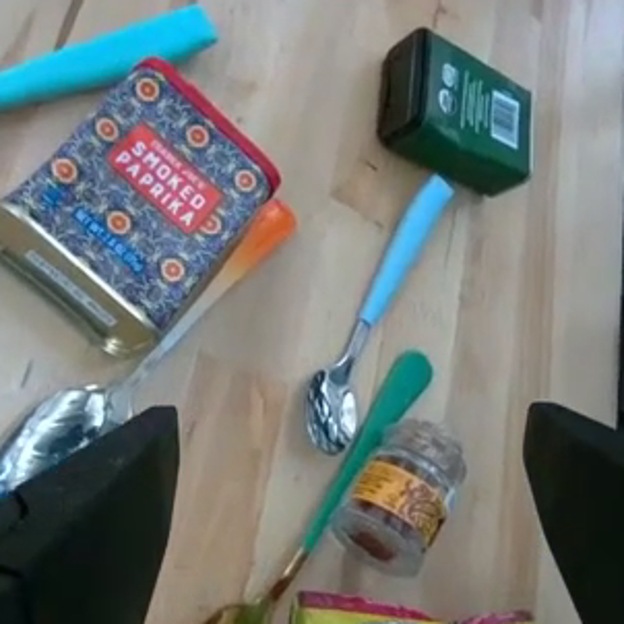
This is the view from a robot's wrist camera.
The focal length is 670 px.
(1) How is the small spice jar positioned relative to the camera? Give its x, y, z in cm, where the axes are x forward, y left, z up.
Solution: (25.9, -3.8, -7.0)
